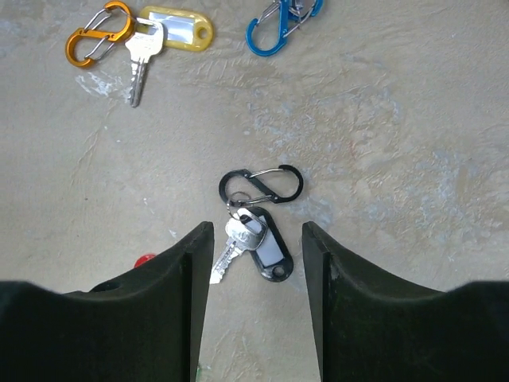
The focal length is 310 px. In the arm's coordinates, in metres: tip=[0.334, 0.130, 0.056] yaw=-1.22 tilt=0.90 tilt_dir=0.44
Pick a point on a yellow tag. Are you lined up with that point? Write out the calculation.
Yellow tag: at (189, 31)
Spot straight below the gripper: (265, 221)
Offset right in the image ≈ -0.046 m
Offset up in the image ≈ 0.116 m
Image right, in the arm's axes = (cos(yaw), sin(yaw)) = (cos(-1.22), sin(-1.22)) = (0.344, -0.939)
Image up, in the arm's axes = (-sin(yaw), cos(yaw)) = (0.939, 0.344)
Move = offset right × image right + offset up × image up = -0.046 × (0.344, -0.939) + 0.116 × (0.939, 0.344) = (0.093, 0.083) m
Goal = tip + move = (0.334, 0.130) + (0.093, 0.083) = (0.427, 0.213) m
Length of the move = √(0.093² + 0.083²) = 0.125 m
Lined up (within 0.02 m)? 0.125 ≥ 0.02, so no
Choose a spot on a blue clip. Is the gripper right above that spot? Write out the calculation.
Blue clip: at (289, 13)
Spot straight below the gripper: (265, 221)
Offset right in the image ≈ 0.014 m
Offset up in the image ≈ 0.122 m
Image right, in the arm's axes = (cos(yaw), sin(yaw)) = (cos(-1.22), sin(-1.22)) = (0.344, -0.939)
Image up, in the arm's axes = (-sin(yaw), cos(yaw)) = (0.939, 0.344)
Move = offset right × image right + offset up × image up = 0.014 × (0.344, -0.939) + 0.122 × (0.939, 0.344) = (0.119, 0.029) m
Goal = tip + move = (0.334, 0.130) + (0.119, 0.029) = (0.453, 0.159) m
Length of the move = √(0.119² + 0.029²) = 0.122 m
Lined up (within 0.02 m)? 0.122 ≥ 0.02, so no
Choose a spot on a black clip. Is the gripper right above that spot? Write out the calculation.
Black clip: at (271, 196)
Spot straight below the gripper: (265, 221)
Offset right in the image ≈ 0.003 m
Offset up in the image ≈ 0.015 m
Image right, in the arm's axes = (cos(yaw), sin(yaw)) = (cos(-1.22), sin(-1.22)) = (0.344, -0.939)
Image up, in the arm's axes = (-sin(yaw), cos(yaw)) = (0.939, 0.344)
Move = offset right × image right + offset up × image up = 0.003 × (0.344, -0.939) + 0.015 × (0.939, 0.344) = (0.015, 0.002) m
Goal = tip + move = (0.334, 0.130) + (0.015, 0.002) = (0.349, 0.132) m
Length of the move = √(0.015² + 0.002²) = 0.015 m
Lined up (within 0.02 m)? 0.015 < 0.02, so yes
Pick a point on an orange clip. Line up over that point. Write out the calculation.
Orange clip: at (87, 32)
Spot straight below the gripper: (265, 221)
Offset right in the image ≈ -0.110 m
Offset up in the image ≈ 0.117 m
Image right, in the arm's axes = (cos(yaw), sin(yaw)) = (cos(-1.22), sin(-1.22)) = (0.344, -0.939)
Image up, in the arm's axes = (-sin(yaw), cos(yaw)) = (0.939, 0.344)
Move = offset right × image right + offset up × image up = -0.110 × (0.344, -0.939) + 0.117 × (0.939, 0.344) = (0.072, 0.144) m
Goal = tip + move = (0.334, 0.130) + (0.072, 0.144) = (0.406, 0.274) m
Length of the move = √(0.072² + 0.144²) = 0.161 m
Already lined up (within 0.02 m)? 0.161 ≥ 0.02, so no
